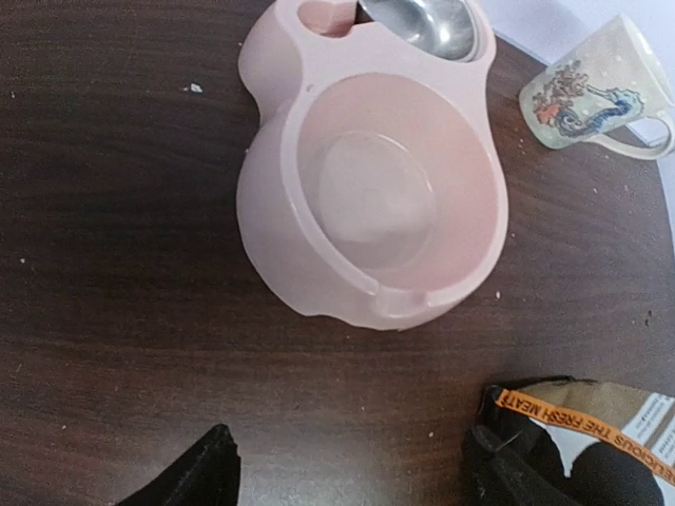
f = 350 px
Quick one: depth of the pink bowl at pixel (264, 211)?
159 mm.
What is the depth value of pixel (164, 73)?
179 mm.
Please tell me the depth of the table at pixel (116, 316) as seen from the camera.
153 mm.
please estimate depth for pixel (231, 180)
187 mm.
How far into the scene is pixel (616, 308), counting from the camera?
326 mm.
